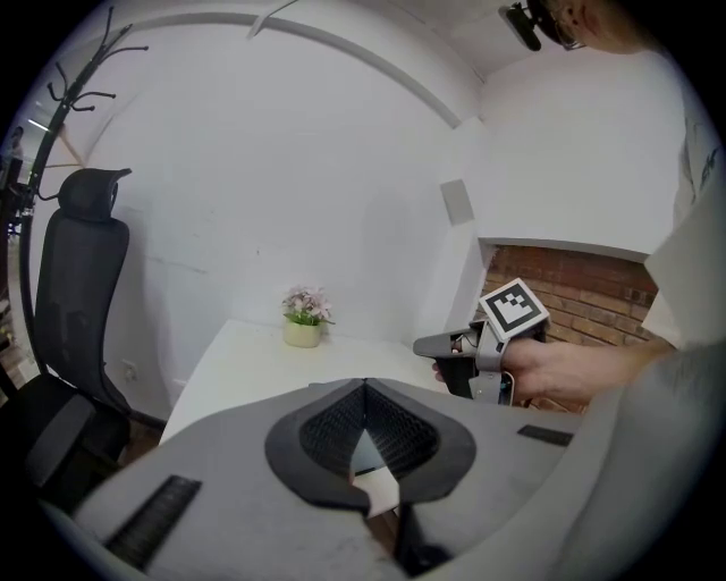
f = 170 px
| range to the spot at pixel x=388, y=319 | 838 millimeters |
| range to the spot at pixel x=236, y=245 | 516 millimeters |
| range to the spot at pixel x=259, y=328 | 560 millimeters |
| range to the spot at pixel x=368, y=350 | 688 millimeters |
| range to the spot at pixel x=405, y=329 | 898 millimeters |
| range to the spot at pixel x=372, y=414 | 93 millimeters |
